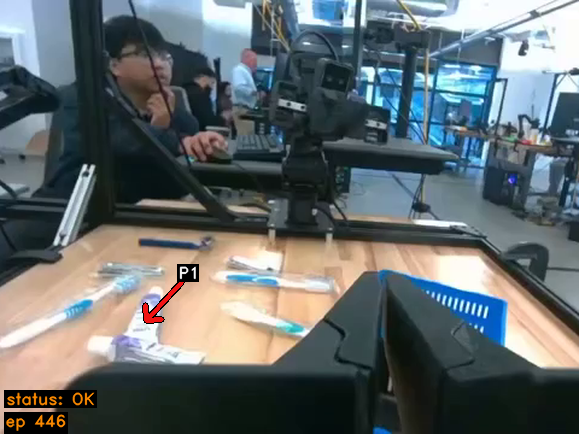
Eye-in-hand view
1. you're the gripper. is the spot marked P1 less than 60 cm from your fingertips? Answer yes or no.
yes
